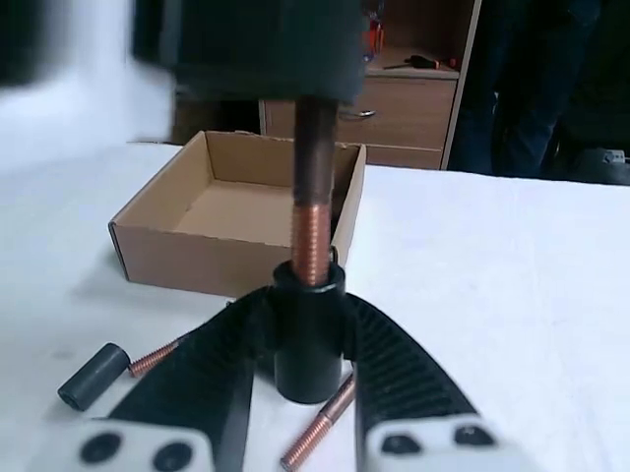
Depth estimate for point <402, 23>, please.
=> 141.1 cm
Work out how much farther point <460, 242> lies from the camera than the cardboard box seen at <197, 260> does.
=> 7.5 cm
Please compute the straight-line distance between the black sleeve seen at <309, 344> and the cardboard box seen at <197, 260>.
=> 18.1 cm
Depth-wise, point <48, 368> or the black sleeve seen at <309, 344>: which comes first?
=> the black sleeve seen at <309, 344>
What distance is there between point <460, 242> and point <48, 368>?
=> 29.5 cm
